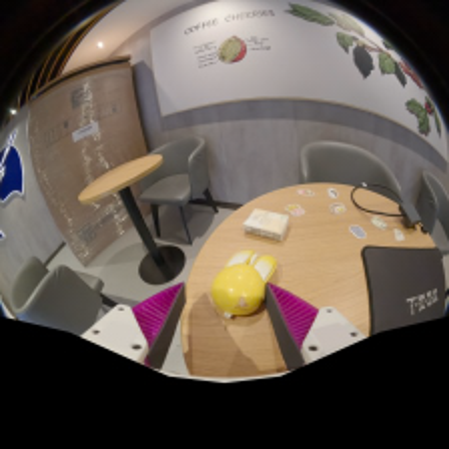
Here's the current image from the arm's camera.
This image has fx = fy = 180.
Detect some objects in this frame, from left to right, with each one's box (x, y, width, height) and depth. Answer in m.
- small round wooden table: [78, 154, 106, 131]; 1.284 m
- gray chair: [138, 136, 80, 107]; 1.599 m
- small round wooden table: [180, 184, 255, 193]; 0.217 m
- yellow plush toy: [212, 251, 65, 68]; 0.162 m
- small sticker: [285, 204, 20, 12]; 0.323 m
- gray chair: [301, 140, 100, 60]; 0.852 m
- small sticker: [327, 188, 12, 10]; 0.349 m
- small sticker: [329, 202, 18, 12]; 0.306 m
- small sticker: [349, 224, 18, 15]; 0.243 m

